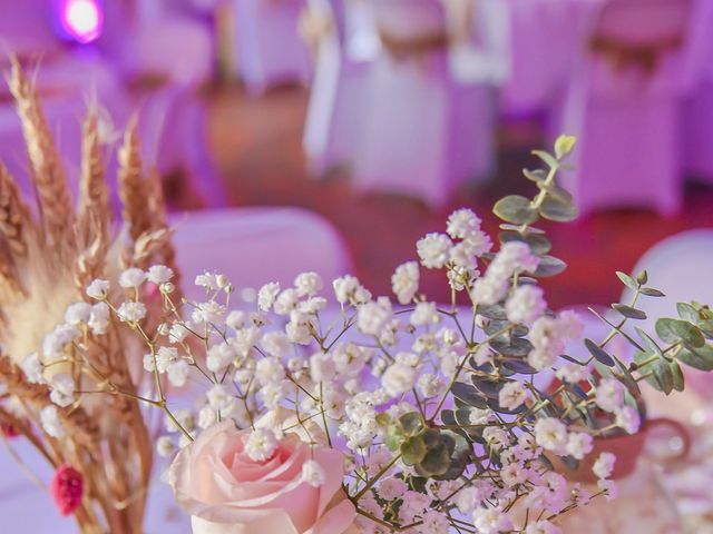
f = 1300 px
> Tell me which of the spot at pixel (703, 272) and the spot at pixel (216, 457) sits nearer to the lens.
The spot at pixel (216, 457).
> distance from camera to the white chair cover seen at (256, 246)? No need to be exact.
2.9 meters.
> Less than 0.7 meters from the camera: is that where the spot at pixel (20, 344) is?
No.
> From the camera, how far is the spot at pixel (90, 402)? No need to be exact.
1.7 meters.
